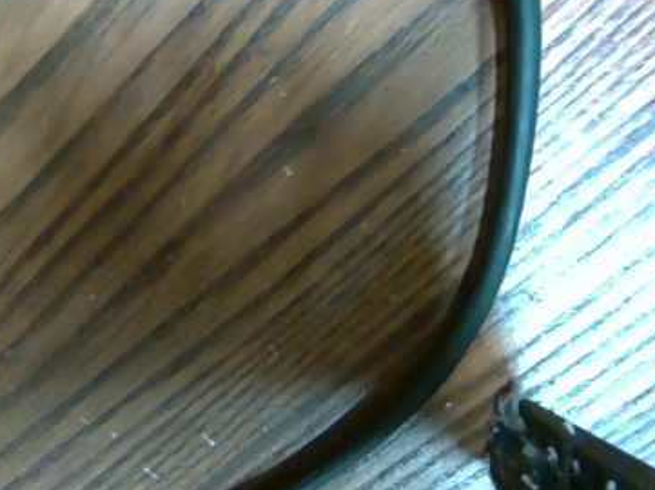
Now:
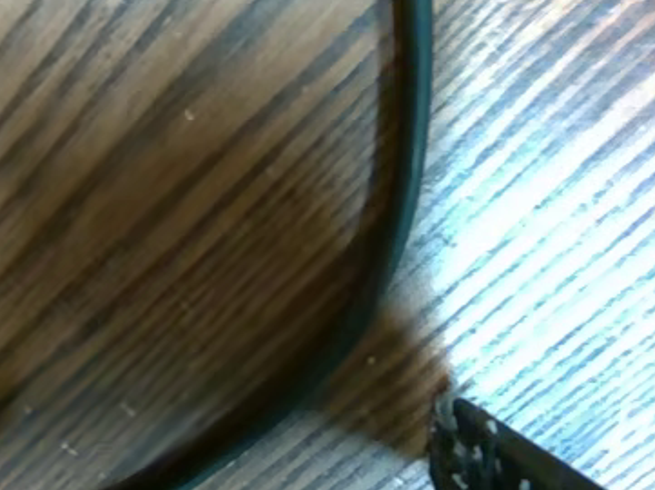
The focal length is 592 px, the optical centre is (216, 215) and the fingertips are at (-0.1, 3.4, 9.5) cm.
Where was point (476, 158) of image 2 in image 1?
[567, 220]
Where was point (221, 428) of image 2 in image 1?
[298, 460]
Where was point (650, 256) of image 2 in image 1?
out of view
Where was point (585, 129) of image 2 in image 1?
out of view
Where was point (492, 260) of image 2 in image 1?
[576, 316]
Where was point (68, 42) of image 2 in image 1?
[175, 99]
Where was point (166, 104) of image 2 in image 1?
[266, 159]
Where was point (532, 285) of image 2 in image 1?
[614, 342]
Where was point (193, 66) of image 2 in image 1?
[295, 124]
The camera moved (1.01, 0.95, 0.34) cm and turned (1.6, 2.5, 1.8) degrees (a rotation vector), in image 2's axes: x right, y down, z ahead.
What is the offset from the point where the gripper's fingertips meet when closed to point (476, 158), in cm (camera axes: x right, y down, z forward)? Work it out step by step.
In image 1: (567, 220)
Lens distortion: small
With the camera's turn undone = (567, 220) rotated by (-1.6, -2.5, -1.8) degrees = (533, 226)
Disparity in y = 226 − 158 = 68 px
Pixels from centre = 226 − 215 = 11 px
Depth = (focal length × move down − pixels from centre × move ahead) / disparity = (592 × 0.95 − 11 × 0.34) / 68 = (562.4 − 3.74) / 68 = 558.66 / 68 = 8.2 cm
Right of the camera = (x − centre x) × depth / focal length = (476 − 216) × 8.2 / 592 = 3.6 cm
Down from the camera = (y − centre y) × depth / focal length = (158 − 215) × 8.2 / 592 = -0.8 cm
Offset = (right, down, depth) − fingertips = (3.6, -0.8, 8.2) − (-0.1, 3.4, 9.5) = (3.7, -4.2, -1.3) cm
Between the fingers? no
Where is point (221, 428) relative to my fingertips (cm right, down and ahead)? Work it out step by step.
In image 1: (298, 460)
Lens distortion: small
With the camera's turn undone = (298, 460) rotated by (-1.6, -2.5, -1.8) degrees = (281, 476)
Disparity in x = 281 − 221 = 60 px
Pixels from centre = 281 − 216 = 65 px
Depth = (focal length × move right − pixels from centre × move ahead) / disparity = (592 × 1.01 − 65 × 0.34) / 60 = (597.92 − 22.1) / 60 = 575.82 / 60 = 9.6 cm
Right of the camera = (x − centre x) × depth / focal length = (221 − 216) × 9.6 / 592 = 0.1 cm
Down from the camera = (y − centre y) × depth / focal length = (428 − 215) × 9.6 / 592 = 3.5 cm
Offset = (right, down, depth) − fingertips = (0.1, 3.5, 9.6) − (-0.1, 3.4, 9.5) = (0.2, 0.1, 0.1) cm
Between the fingers? yes
